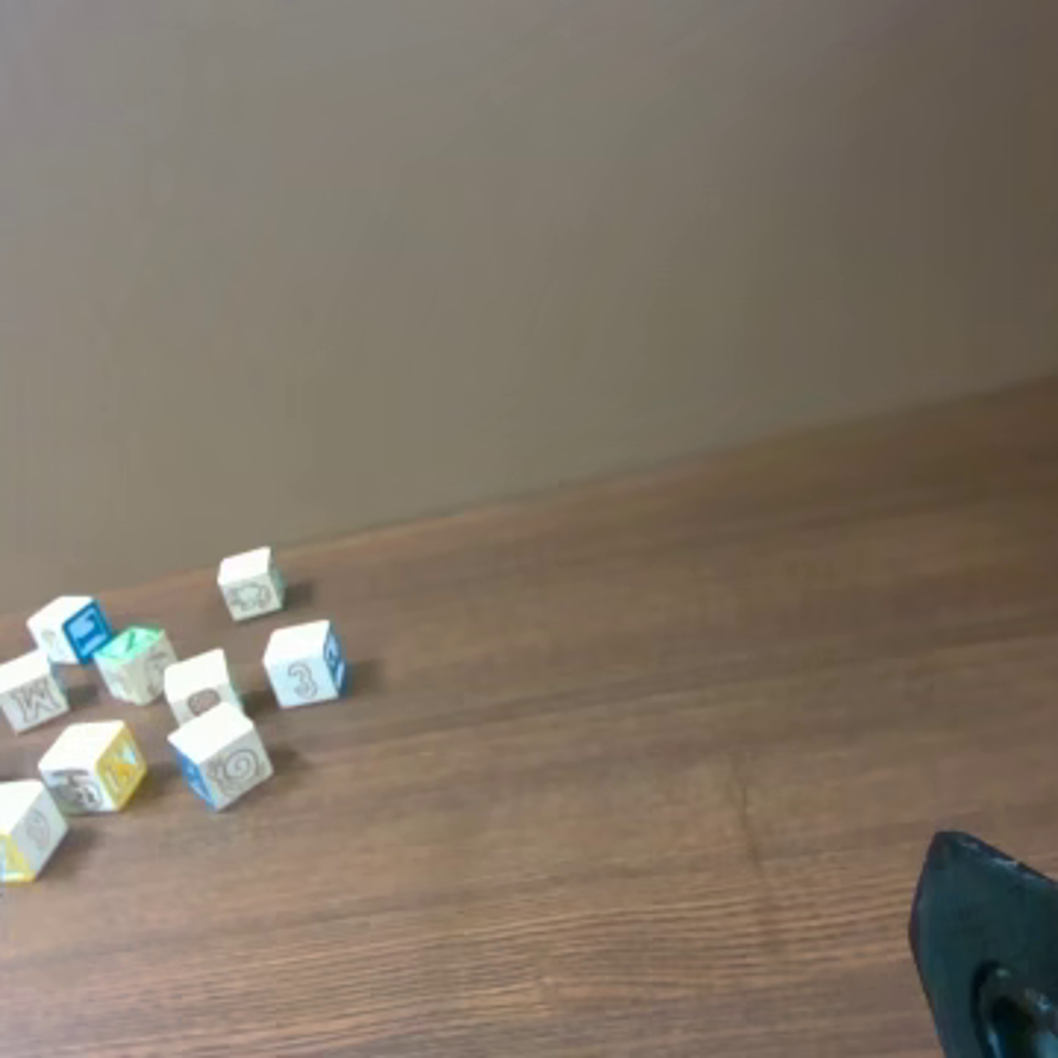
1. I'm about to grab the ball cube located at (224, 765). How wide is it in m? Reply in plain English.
About 0.032 meters.
